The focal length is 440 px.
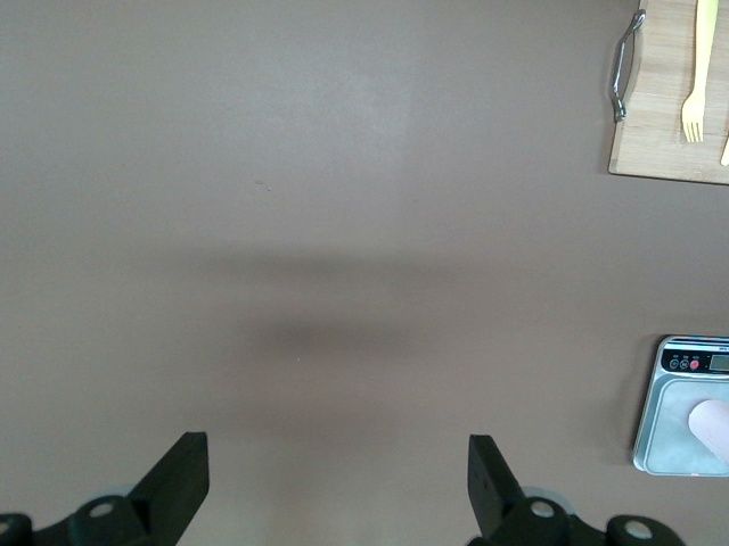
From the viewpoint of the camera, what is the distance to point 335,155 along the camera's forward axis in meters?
0.504

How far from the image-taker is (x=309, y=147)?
1.641ft

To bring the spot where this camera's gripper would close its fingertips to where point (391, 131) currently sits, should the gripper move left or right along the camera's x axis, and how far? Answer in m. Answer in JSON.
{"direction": "right", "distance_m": 0.037}

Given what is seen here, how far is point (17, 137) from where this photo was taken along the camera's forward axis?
474 mm

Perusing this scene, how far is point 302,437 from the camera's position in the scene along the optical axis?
584mm

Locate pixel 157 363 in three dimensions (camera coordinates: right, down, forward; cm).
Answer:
(-26.1, 10.6, 54.6)

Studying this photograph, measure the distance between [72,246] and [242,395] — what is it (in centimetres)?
26.6

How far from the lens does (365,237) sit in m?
0.529

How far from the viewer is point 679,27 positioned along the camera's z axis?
1.622ft

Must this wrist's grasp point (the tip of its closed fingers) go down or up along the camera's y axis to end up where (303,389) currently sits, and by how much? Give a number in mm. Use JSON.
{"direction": "down", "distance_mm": 82}

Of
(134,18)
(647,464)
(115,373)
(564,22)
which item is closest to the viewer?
(134,18)

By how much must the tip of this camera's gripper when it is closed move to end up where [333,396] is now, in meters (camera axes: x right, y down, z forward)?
(-0.035, 0.092, 0.410)

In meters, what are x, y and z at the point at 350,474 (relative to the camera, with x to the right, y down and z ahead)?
(-0.024, 0.271, 0.603)

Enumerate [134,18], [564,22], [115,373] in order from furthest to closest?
[115,373]
[564,22]
[134,18]

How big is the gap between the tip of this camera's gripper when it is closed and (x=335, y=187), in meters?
0.387

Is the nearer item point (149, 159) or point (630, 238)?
point (149, 159)

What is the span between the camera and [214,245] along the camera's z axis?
0.517 metres

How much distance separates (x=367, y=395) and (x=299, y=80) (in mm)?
390

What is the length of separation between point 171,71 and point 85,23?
93 millimetres

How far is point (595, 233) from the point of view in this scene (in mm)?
550

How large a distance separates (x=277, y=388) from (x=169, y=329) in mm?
152

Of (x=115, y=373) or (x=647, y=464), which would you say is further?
(x=647, y=464)

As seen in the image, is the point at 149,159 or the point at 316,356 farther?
the point at 316,356

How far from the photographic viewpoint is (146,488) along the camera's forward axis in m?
0.115

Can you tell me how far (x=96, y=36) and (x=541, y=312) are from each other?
599mm

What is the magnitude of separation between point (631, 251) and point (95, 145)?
651mm

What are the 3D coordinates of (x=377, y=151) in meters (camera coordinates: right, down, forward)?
(0.011, -0.145, 0.507)
